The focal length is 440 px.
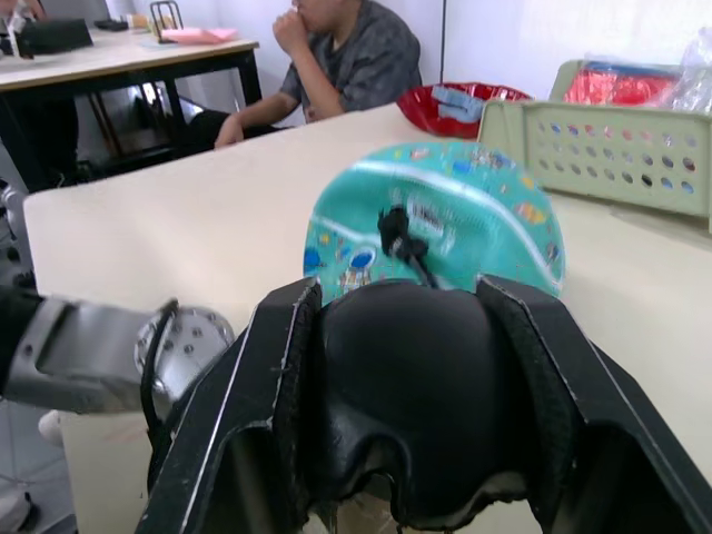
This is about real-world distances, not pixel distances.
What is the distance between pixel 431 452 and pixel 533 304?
2.9cm

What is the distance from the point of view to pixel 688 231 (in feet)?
1.501

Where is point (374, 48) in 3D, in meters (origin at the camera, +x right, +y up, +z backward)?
(0.048, 0.546, -1.098)

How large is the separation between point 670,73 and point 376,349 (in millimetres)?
671

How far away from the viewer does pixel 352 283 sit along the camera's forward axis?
0.285 m

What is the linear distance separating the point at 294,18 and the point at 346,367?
130.9 centimetres

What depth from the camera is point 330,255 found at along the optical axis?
318 mm

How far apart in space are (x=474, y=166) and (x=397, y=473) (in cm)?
23.1

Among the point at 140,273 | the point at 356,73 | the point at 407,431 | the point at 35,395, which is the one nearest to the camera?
the point at 407,431

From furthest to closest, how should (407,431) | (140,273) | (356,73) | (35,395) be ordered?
1. (356,73)
2. (140,273)
3. (35,395)
4. (407,431)

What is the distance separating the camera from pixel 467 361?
6.8 cm

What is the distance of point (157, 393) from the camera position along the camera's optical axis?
244mm

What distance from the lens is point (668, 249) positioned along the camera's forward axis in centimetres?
43.6

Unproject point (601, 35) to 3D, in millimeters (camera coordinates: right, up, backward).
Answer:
(404, 379, -712)

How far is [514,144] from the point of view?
1.742ft

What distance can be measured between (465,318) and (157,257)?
476mm

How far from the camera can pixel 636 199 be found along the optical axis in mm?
474

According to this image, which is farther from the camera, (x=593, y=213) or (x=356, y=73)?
(x=356, y=73)

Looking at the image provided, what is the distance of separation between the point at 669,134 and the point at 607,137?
2.17 inches

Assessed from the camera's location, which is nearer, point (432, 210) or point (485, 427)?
point (485, 427)

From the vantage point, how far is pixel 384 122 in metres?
0.816

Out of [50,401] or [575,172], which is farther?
[575,172]

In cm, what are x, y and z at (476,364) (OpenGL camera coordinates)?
(1.9, -1.5, -6.8)
